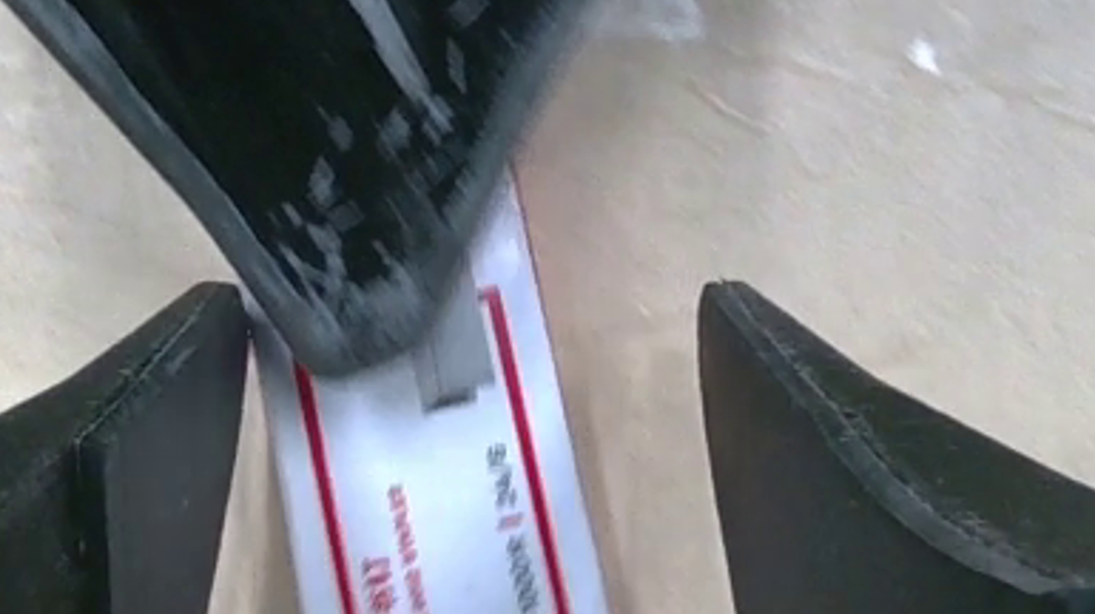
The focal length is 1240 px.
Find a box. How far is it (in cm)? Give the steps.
Pixel: (465, 544)
Endpoints: (289, 518), (572, 454)
Size in the image = sqrt((572 - 289)**2 + (518 - 454)**2) = 290 px
Real size ~ 3.6 cm
Distance from the camera = focal length * real size / size in the image = 1240 * 3.6 / 290 = 15.4 cm
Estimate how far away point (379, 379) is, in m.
0.153
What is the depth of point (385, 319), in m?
0.129
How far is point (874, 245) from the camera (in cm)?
17.4
